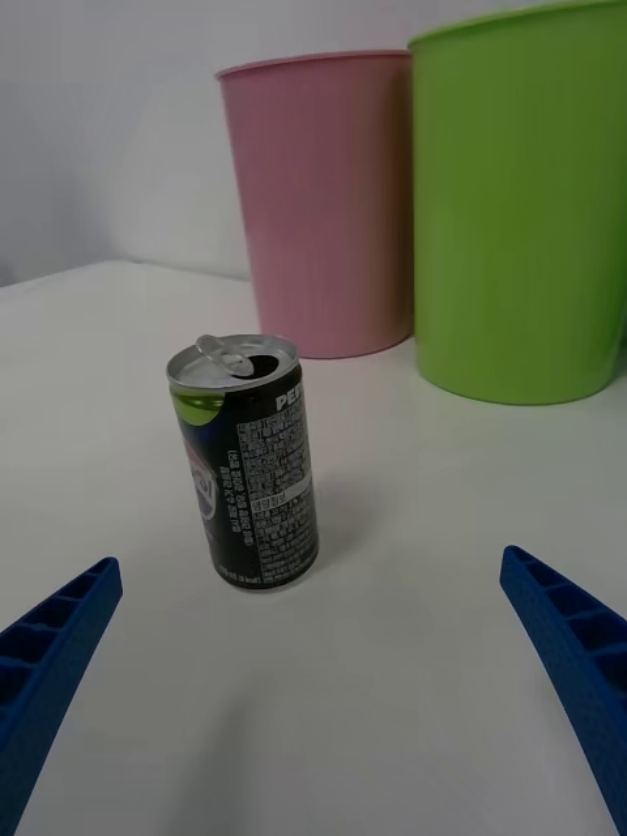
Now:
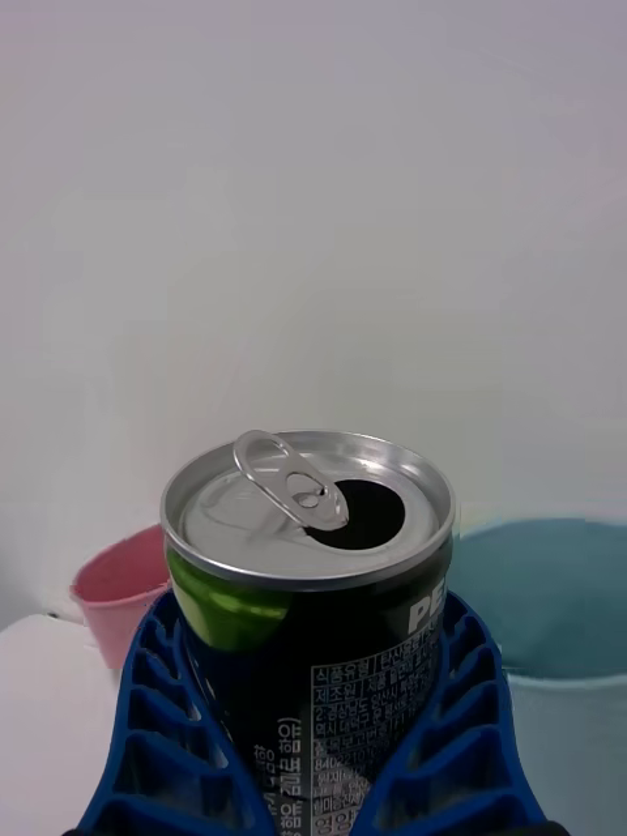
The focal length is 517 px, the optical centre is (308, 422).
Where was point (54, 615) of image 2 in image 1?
[138, 258]
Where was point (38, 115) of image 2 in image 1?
out of view
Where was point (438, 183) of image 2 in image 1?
out of view
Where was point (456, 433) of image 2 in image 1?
out of view
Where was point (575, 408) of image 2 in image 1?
out of view
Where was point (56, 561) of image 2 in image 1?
[153, 180]
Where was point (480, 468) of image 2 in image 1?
out of view
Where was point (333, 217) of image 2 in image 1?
out of view
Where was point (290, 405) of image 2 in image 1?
out of view
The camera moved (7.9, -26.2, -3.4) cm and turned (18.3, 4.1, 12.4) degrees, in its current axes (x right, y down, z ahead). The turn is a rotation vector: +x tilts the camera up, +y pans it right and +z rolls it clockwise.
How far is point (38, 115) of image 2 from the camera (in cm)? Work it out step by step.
Match in image 1: out of view, so can't triangulate
Depth by eye ≈ 51.6 cm
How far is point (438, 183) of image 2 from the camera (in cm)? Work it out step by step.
Match in image 1: out of view, so can't triangulate
Depth by eye ≈ 35.3 cm
